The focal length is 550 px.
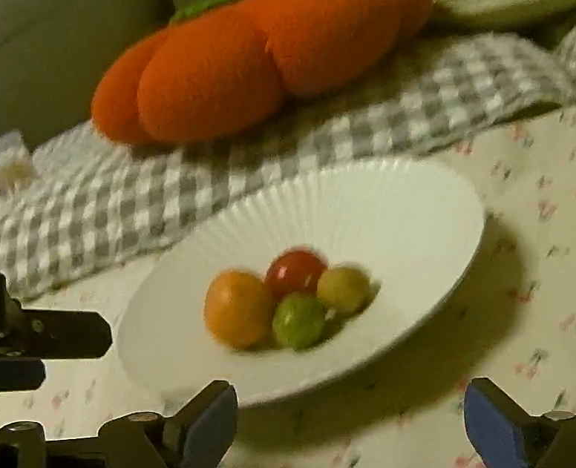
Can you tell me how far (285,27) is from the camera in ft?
1.40

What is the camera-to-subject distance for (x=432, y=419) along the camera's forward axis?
21.2 cm

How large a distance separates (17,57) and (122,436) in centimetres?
115.8

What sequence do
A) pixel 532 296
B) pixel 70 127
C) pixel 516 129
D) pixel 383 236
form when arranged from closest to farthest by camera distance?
pixel 532 296 < pixel 383 236 < pixel 516 129 < pixel 70 127

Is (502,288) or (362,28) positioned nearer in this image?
(502,288)

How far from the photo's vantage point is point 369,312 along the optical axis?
278 mm

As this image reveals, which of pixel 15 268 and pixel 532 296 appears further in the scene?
pixel 15 268

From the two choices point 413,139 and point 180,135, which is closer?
point 413,139

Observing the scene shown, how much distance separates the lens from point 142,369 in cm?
26.9

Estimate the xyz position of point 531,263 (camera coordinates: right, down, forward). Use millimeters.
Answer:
(126, 15, 268)

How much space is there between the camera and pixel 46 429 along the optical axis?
32.2 centimetres

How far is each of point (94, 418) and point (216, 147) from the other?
0.869 feet

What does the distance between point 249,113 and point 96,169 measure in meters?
0.21

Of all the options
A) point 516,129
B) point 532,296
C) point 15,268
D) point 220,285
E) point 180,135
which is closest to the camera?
point 532,296

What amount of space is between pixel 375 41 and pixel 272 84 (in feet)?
0.30

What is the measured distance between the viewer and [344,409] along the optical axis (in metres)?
0.24

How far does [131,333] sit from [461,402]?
0.18 metres

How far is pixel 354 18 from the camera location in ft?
1.38

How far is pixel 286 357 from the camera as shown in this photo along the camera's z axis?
274 millimetres

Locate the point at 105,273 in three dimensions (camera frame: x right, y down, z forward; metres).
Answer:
(-0.166, 0.034, 0.483)

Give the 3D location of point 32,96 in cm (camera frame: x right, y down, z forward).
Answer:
(-52.7, -28.1, 102.5)

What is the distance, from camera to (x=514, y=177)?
34.3 cm

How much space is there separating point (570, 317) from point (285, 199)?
8.30 inches
